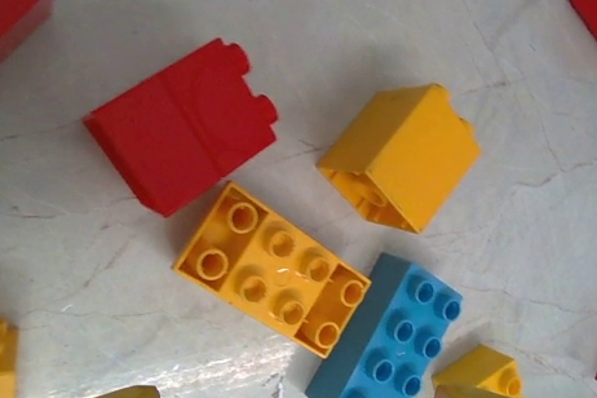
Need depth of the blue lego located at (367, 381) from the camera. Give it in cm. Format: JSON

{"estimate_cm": 18.4}

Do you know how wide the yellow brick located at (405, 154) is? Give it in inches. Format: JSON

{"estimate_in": 2.0}

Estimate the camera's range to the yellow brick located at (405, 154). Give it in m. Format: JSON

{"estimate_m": 0.161}

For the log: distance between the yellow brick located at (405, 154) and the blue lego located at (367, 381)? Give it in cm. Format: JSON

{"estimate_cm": 8.3}

